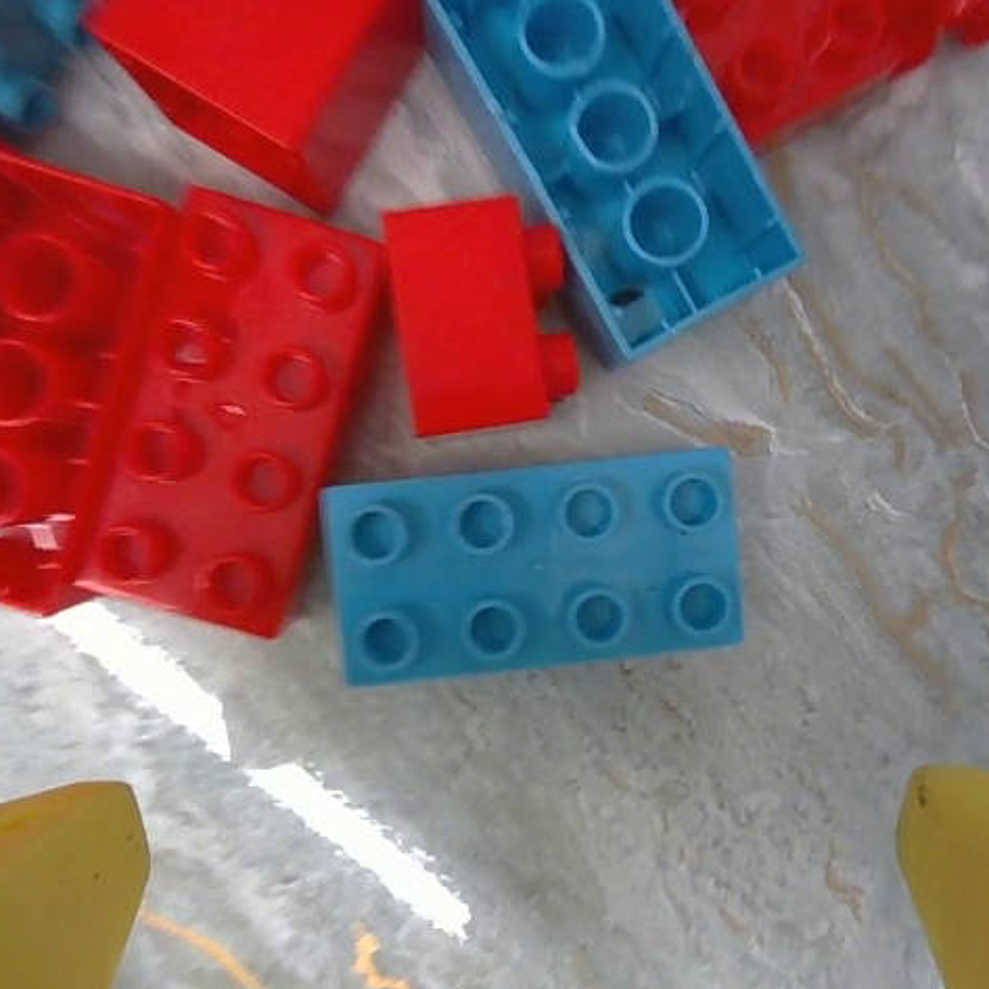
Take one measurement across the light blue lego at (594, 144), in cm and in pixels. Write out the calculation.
Real span ≈ 3.3 cm
Endpoints: (515, 188), (712, 81)
Span in pixels = √((712 - 515)² + (188 - 81)²) = 224 px
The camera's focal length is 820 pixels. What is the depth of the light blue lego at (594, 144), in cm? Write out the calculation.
Depth = focal length · real span / span in pixels = 820 · 3.3 / 224 = 12.1 cm
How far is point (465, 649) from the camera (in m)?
0.126
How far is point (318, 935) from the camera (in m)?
0.147
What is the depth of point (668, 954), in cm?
15.1
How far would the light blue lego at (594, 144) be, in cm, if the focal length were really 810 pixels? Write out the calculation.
Depth = focal length · real span / span in pixels = 810 · 3.3 / 224 = 11.9 cm
